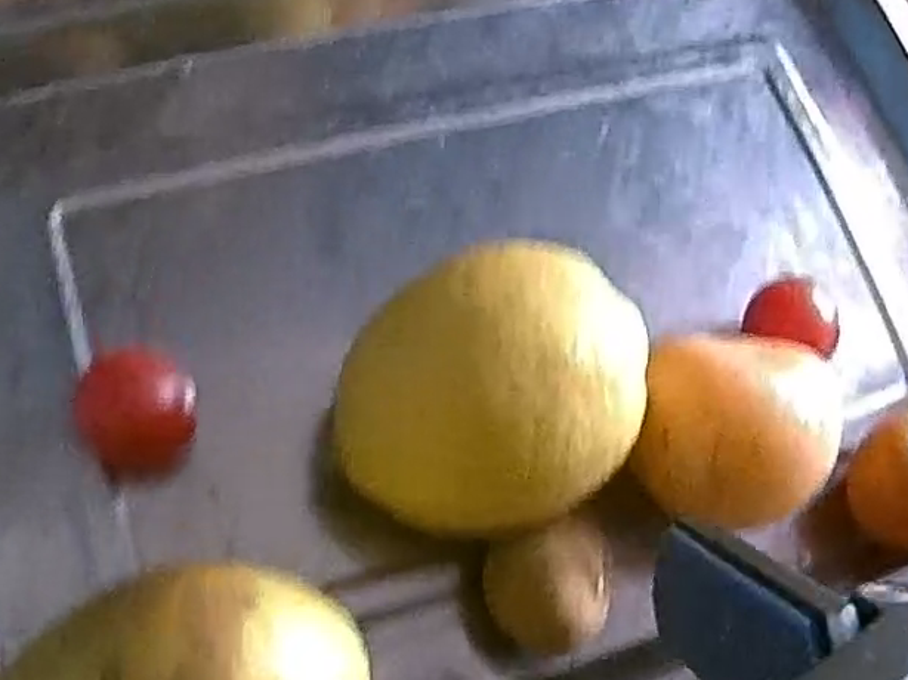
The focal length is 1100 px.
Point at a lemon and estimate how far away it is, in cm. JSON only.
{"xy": [496, 388], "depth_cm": 19.4}
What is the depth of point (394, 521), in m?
0.23
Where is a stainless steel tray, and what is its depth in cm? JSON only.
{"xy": [207, 161], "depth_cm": 26.2}
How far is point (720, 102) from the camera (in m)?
0.29
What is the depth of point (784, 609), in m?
0.10
